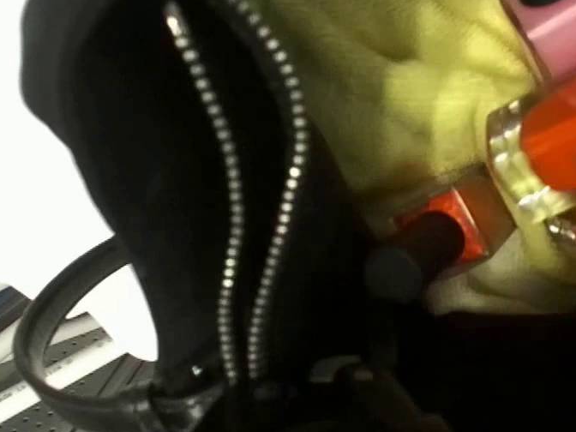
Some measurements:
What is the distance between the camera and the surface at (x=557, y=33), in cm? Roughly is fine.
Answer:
about 16 cm
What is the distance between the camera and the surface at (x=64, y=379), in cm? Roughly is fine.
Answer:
about 82 cm
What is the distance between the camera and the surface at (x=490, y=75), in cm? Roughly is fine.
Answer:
about 19 cm
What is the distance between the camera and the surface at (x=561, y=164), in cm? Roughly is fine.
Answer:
about 16 cm
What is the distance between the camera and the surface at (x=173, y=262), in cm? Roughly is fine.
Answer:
about 13 cm
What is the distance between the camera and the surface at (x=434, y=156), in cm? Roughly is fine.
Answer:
about 20 cm
